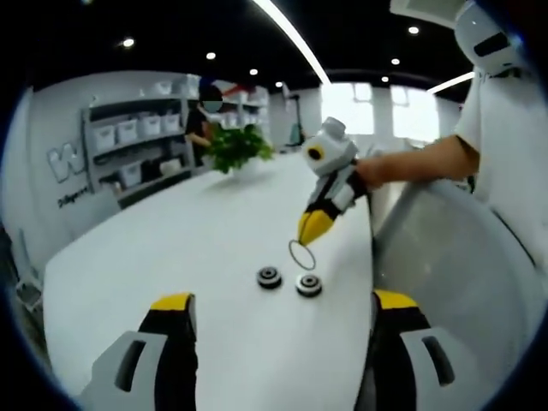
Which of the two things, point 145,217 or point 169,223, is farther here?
point 145,217

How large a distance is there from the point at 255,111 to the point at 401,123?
4000 mm

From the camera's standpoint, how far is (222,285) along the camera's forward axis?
30.2cm

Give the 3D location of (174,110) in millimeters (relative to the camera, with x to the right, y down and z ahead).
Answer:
(-1666, -1591, 2238)

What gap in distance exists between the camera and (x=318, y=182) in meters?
0.303

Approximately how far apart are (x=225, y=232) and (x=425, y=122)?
19.095ft

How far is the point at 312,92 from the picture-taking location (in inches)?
179.99

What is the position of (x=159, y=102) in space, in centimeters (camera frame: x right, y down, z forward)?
(-158.8, -144.6, 172.5)

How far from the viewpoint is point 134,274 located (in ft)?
1.039

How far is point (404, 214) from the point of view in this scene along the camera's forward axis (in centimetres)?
31.4

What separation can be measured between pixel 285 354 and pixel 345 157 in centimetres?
28.1

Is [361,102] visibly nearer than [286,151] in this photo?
No

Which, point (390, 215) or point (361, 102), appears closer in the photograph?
point (390, 215)

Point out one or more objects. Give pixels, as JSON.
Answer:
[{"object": "thin black rubber ring", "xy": [301, 253]}]

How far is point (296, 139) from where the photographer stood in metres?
2.114

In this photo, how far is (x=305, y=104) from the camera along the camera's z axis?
4.791 meters

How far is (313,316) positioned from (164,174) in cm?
255.1

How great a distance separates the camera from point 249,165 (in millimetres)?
926
